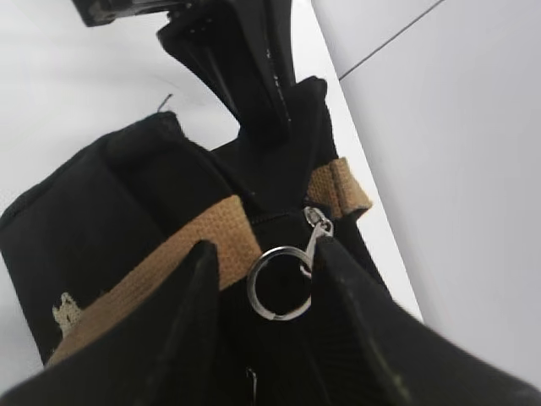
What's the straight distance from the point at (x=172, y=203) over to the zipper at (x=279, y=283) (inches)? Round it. 2 in
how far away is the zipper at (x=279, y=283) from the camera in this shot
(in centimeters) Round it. 14 cm
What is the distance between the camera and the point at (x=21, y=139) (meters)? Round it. 0.29 m
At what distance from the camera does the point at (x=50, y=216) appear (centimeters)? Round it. 20 cm
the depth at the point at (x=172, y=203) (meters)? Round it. 0.15 m
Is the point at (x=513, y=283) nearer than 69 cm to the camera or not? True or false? true
